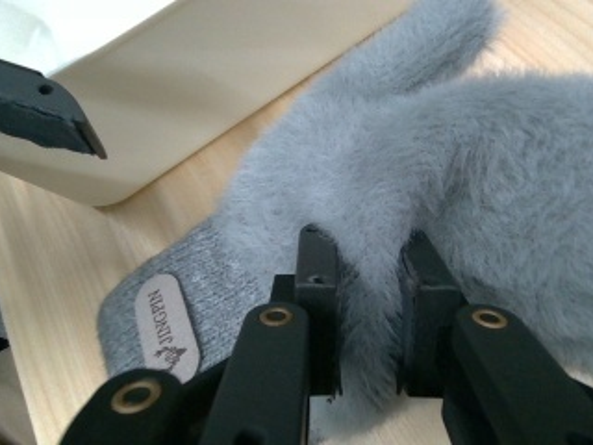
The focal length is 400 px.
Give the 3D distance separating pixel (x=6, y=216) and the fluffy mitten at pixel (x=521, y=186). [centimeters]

29.4

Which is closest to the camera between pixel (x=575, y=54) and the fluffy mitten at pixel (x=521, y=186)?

fluffy mitten at pixel (x=521, y=186)

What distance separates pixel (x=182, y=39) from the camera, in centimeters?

16.2

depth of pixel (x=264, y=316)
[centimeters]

7.0

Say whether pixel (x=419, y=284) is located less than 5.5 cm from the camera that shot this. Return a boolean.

False

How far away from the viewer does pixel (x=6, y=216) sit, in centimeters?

26.5

